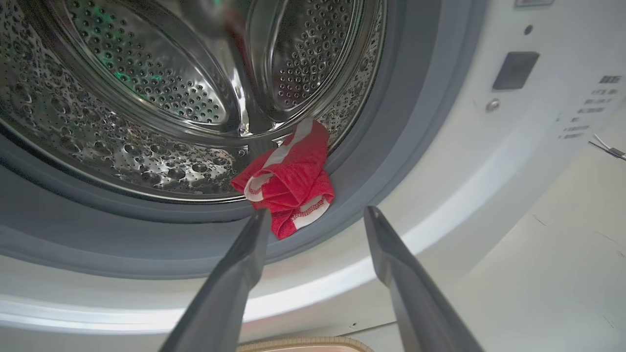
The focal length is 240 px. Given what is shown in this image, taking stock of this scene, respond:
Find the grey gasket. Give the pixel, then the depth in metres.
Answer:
[387,147], 0.139 metres

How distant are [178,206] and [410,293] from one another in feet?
0.697

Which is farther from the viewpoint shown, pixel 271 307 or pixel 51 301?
pixel 271 307

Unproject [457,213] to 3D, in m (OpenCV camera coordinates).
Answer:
(0.107, 0.029, 0.173)

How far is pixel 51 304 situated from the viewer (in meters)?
0.159

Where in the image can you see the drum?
(146, 98)

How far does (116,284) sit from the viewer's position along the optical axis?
0.523ft

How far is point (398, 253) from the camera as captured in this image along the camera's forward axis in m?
0.070

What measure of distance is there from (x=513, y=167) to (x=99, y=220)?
0.954 ft

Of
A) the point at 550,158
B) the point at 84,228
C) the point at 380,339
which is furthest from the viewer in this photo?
the point at 380,339

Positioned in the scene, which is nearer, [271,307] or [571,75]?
[571,75]

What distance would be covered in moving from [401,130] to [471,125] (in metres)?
0.037

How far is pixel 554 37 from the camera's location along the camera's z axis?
0.097 m

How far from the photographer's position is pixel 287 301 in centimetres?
22.0

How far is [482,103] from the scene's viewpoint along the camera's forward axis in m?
0.115

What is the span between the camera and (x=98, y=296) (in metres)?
0.165

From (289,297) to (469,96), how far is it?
0.208 metres

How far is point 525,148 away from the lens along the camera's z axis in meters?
0.136

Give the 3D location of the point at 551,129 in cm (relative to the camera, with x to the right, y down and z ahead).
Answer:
(13.3, -2.5, 12.5)
